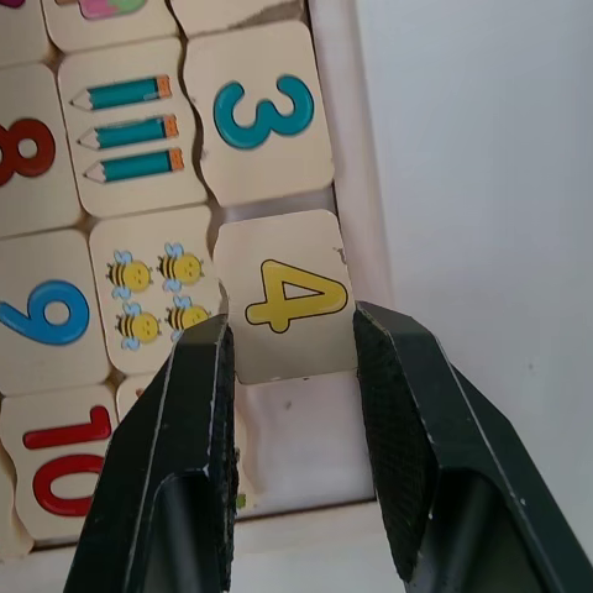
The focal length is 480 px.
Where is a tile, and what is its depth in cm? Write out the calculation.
Position in the image: (252, 85)
Opposite edges: (242, 30), (273, 197)
Size in the image = sqrt((273 - 242)^2 + (197 - 30)^2) = 170 px
Actual size: about 3.5 cm
Distance from the camera = focal length * actual size / size in the image = 480 * 3.5 / 170 = 9.9 cm
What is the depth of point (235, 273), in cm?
9.9
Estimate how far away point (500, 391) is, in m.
0.111
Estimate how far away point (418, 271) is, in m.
0.108
